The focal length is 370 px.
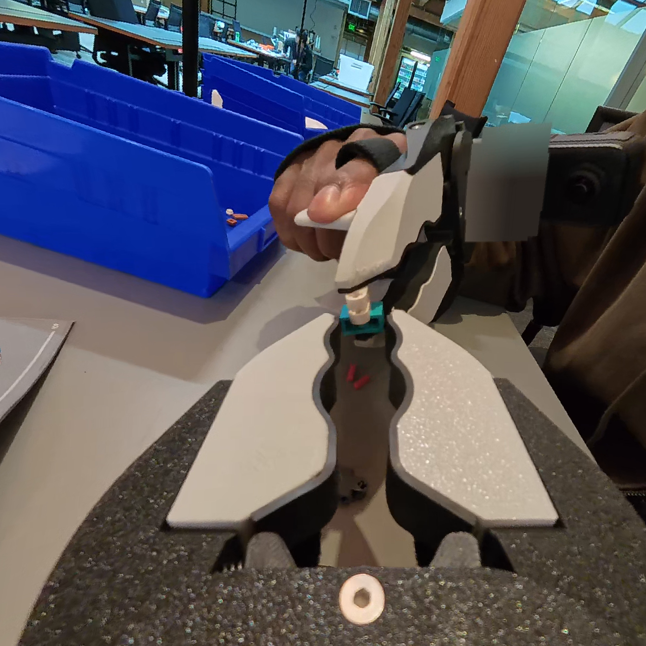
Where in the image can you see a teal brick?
(348, 325)

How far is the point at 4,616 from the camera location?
0.437ft

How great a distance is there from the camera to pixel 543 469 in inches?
2.58

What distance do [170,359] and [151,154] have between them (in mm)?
125

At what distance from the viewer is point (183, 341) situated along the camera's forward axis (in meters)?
0.27

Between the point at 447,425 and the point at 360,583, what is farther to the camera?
the point at 447,425

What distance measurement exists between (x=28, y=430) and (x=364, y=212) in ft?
0.61

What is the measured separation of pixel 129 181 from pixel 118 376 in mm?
127

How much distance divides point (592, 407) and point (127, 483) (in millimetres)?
350

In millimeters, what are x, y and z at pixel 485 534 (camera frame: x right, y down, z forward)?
(27, 36, 57)

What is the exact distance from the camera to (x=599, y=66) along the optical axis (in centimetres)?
301.5

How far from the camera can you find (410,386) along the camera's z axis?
0.294 feet

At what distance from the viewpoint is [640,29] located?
284.6 cm

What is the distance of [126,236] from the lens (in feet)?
0.96

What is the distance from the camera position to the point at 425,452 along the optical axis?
0.07 meters

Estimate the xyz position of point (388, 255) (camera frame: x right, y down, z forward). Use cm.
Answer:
(2.5, -2.4, 13.7)

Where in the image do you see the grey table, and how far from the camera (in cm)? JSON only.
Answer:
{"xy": [122, 362], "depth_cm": 23.9}
